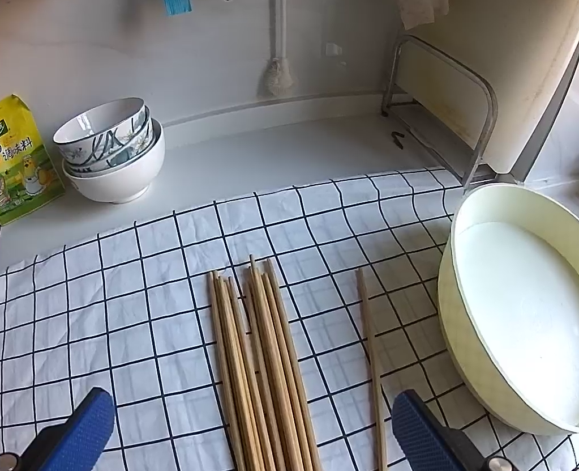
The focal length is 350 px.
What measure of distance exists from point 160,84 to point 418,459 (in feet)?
1.614

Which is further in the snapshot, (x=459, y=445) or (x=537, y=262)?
(x=537, y=262)

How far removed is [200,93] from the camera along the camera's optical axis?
0.464 meters

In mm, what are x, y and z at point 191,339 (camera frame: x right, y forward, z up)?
(-91, 301, -95)

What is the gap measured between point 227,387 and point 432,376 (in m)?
0.189

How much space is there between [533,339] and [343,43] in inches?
18.33

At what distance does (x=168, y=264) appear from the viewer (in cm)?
35.3

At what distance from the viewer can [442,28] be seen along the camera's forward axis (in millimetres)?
396

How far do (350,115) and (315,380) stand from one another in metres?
0.449

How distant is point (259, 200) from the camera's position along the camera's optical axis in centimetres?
38.8

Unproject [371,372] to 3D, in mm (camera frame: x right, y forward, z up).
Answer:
(76, 287, -119)

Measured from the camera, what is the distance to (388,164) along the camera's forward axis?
0.491 metres

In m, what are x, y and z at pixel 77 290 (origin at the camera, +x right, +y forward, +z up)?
(-0.232, 0.326, -0.053)

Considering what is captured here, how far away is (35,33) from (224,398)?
0.478m

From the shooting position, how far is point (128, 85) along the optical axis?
0.406 meters

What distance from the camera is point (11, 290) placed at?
31.7 cm

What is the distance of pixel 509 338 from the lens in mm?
287

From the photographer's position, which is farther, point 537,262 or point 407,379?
point 537,262

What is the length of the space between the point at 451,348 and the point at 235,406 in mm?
202

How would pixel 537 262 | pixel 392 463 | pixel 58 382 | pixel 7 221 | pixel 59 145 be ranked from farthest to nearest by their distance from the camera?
pixel 7 221
pixel 537 262
pixel 59 145
pixel 58 382
pixel 392 463

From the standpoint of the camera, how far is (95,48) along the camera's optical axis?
34.9cm

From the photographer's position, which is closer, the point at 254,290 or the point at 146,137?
the point at 254,290

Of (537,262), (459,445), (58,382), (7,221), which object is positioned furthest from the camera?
(7,221)
